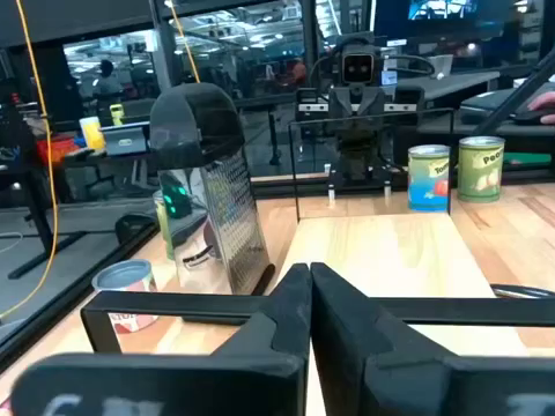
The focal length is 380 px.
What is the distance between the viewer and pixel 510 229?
528 millimetres

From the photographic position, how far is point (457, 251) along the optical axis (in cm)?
40.1

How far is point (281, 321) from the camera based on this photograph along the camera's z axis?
0.069 meters

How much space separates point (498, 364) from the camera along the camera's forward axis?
0.116ft

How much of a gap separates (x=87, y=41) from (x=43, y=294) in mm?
2431

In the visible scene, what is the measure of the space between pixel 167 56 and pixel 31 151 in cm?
175.6

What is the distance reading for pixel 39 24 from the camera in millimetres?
3246

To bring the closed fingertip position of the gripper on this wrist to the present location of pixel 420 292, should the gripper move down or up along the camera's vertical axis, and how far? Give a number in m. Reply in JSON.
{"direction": "down", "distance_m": 0.057}

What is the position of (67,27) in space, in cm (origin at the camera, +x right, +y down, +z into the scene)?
(-186.6, -160.8, 328.1)

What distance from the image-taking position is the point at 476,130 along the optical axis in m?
0.731

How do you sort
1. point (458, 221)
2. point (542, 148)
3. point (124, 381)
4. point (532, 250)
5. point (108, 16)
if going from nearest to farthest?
point (124, 381)
point (532, 250)
point (458, 221)
point (542, 148)
point (108, 16)

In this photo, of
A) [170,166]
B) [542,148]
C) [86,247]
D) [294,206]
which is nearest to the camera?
[170,166]

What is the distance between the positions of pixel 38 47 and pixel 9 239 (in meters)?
1.789

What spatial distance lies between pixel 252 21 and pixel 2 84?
2304 millimetres

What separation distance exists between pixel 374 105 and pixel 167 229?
1.127ft

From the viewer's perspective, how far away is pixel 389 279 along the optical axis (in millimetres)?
365

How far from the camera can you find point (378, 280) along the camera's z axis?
0.367m

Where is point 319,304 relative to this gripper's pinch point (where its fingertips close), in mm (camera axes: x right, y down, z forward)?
(1, 2, -24)

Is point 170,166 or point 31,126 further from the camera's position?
point 31,126

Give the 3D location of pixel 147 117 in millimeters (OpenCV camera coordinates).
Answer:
(-748, -521, 2137)

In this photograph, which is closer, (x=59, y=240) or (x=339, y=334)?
(x=339, y=334)

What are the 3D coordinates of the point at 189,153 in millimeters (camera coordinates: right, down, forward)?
(-82, -51, 346)

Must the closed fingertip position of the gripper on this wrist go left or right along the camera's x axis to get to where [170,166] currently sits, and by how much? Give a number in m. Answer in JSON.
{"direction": "left", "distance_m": 0.110}

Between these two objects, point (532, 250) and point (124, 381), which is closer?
point (124, 381)

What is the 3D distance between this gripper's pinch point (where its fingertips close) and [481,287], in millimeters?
290

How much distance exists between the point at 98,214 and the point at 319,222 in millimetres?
3732

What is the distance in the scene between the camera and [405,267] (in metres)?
0.383
